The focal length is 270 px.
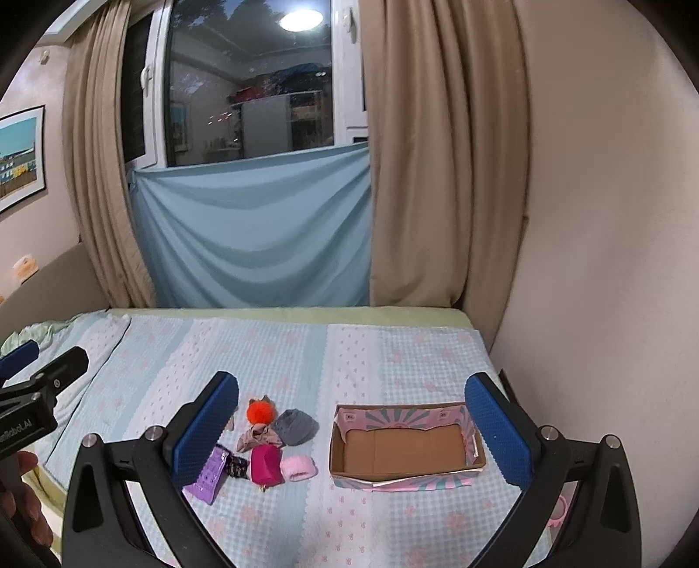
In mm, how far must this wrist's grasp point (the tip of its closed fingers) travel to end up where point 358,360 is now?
709

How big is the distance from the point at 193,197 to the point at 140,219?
35.7 cm

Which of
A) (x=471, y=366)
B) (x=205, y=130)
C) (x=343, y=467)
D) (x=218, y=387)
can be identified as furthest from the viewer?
(x=205, y=130)

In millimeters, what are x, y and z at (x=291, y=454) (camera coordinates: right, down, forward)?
(-137, 374, 553)

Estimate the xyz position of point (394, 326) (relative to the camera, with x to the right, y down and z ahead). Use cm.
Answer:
(17.0, 10.1, 96.0)

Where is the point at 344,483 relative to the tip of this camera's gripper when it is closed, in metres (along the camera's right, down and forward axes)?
(-0.008, 0.357, 0.340)

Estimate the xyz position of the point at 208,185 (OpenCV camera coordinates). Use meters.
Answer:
(-0.625, -0.502, 0.998)

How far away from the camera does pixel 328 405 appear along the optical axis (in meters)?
0.682

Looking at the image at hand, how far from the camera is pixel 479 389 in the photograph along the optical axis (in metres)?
0.100

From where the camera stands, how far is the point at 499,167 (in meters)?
0.700

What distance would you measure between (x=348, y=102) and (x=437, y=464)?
46.77 inches

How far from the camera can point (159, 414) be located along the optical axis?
605 mm

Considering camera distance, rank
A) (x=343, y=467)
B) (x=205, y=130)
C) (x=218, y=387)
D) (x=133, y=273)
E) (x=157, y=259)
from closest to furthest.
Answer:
1. (x=218, y=387)
2. (x=343, y=467)
3. (x=205, y=130)
4. (x=133, y=273)
5. (x=157, y=259)

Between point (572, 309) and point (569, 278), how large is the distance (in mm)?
86

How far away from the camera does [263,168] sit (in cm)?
97.4

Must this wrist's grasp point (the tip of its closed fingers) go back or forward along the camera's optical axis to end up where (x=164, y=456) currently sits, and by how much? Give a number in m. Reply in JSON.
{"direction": "back", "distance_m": 0.073}

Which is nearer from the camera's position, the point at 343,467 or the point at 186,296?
the point at 343,467

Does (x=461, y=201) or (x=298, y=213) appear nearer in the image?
(x=461, y=201)

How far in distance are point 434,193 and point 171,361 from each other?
1083 mm

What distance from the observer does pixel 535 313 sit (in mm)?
737

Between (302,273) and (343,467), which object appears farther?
(302,273)

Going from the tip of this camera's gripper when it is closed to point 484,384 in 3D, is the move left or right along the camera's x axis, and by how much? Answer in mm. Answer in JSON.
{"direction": "right", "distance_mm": 57}

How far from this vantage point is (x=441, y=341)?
0.869m

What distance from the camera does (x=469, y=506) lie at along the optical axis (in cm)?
39.8

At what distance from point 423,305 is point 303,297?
0.581 metres

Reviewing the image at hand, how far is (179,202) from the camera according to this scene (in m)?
1.029

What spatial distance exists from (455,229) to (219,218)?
3.259 ft
